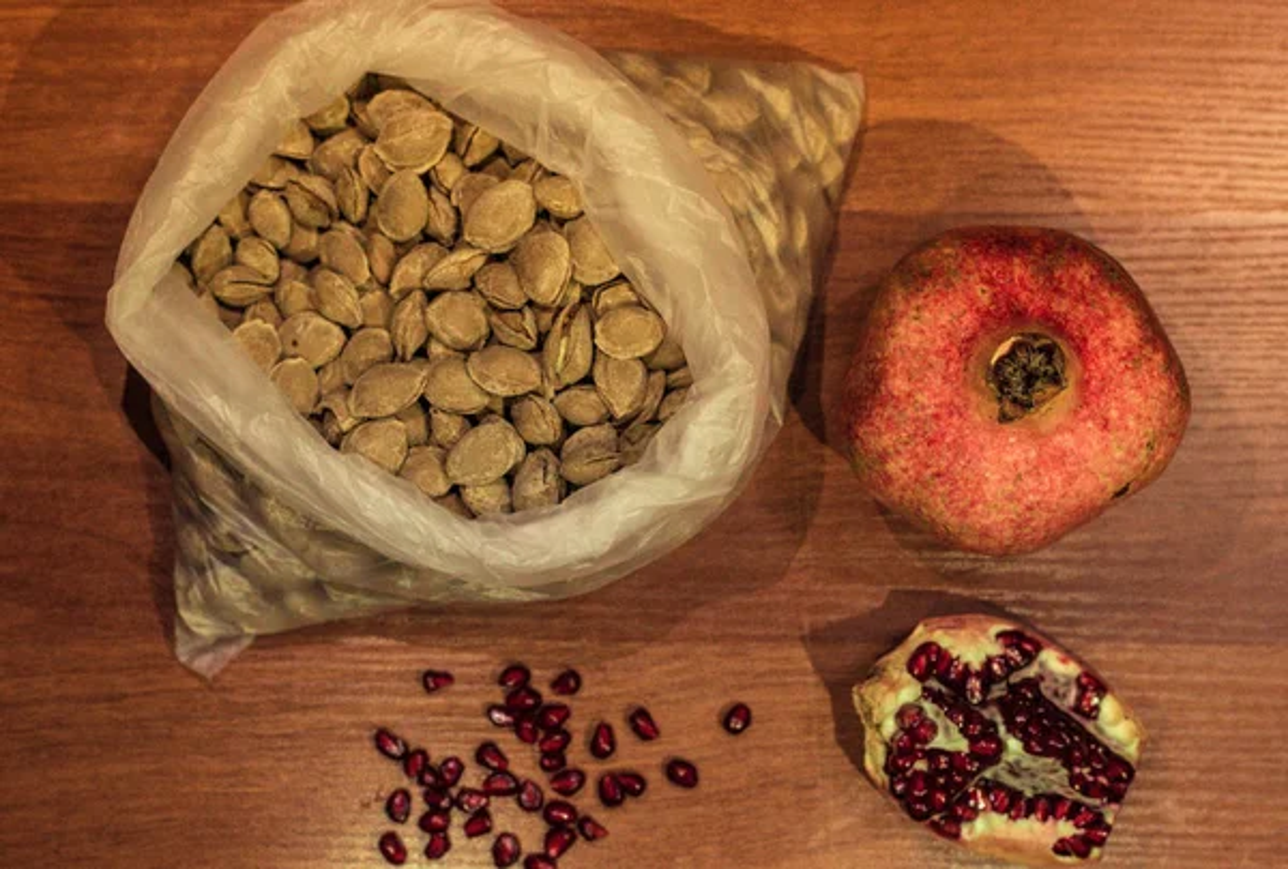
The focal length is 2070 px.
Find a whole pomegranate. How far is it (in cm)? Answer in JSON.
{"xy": [1010, 387], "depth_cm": 54.3}
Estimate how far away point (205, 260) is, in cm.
56.9
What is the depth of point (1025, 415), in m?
0.550
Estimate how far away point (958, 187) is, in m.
0.610
